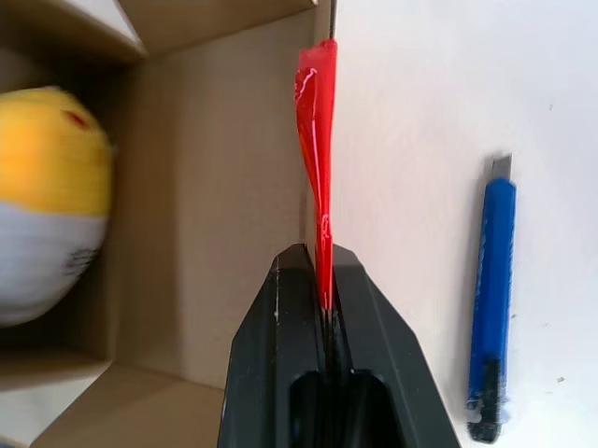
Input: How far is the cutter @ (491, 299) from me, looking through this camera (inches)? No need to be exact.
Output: It's 6 inches away.
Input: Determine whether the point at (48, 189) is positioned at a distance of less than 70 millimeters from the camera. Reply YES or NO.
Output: NO
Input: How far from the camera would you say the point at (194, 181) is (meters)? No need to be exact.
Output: About 0.16 meters from the camera.
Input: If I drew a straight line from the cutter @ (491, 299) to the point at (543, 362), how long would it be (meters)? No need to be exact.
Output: About 0.03 meters, straight-line.
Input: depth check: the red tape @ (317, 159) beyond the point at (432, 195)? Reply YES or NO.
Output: NO
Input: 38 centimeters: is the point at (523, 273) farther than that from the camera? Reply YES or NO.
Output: NO
